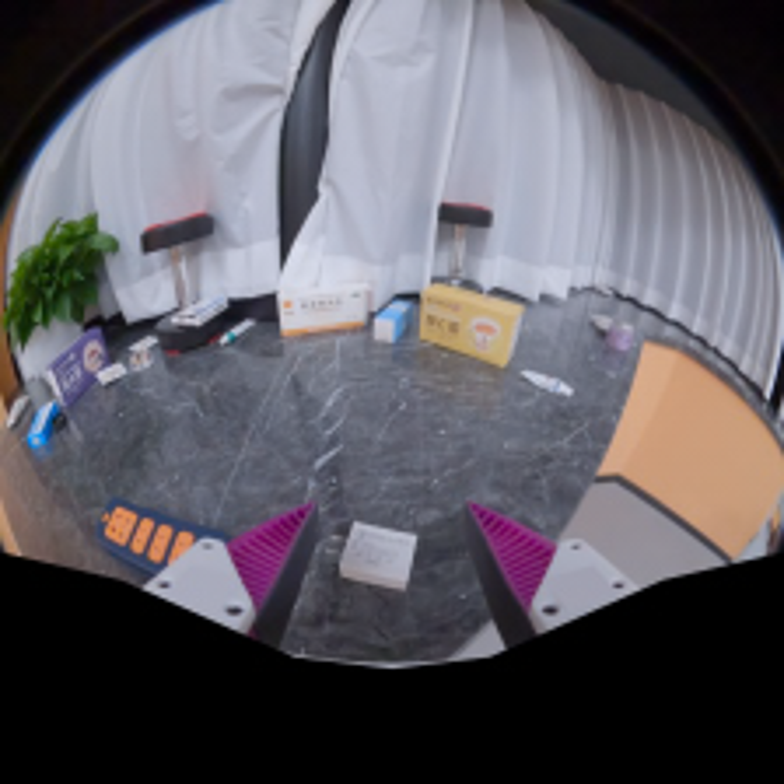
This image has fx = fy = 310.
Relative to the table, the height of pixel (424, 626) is 0 cm.
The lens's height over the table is 24 cm.
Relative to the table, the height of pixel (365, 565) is 3 cm.
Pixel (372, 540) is 3 cm above the table.
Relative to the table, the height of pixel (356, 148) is 37 cm.
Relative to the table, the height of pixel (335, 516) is 0 cm.
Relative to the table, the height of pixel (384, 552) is 3 cm.
